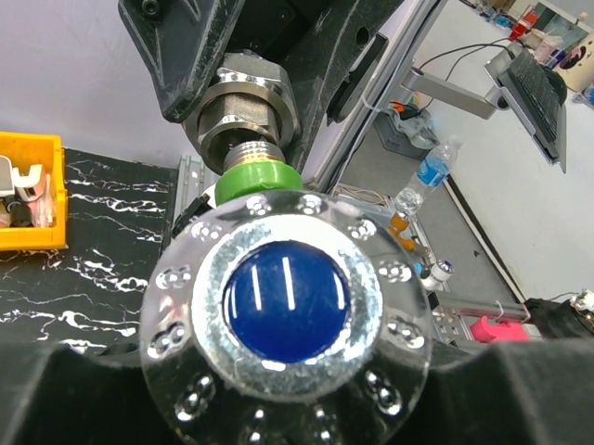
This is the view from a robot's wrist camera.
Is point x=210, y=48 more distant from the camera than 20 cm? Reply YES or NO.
NO

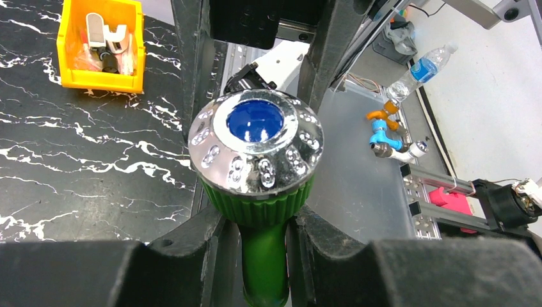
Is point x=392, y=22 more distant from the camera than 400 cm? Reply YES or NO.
NO

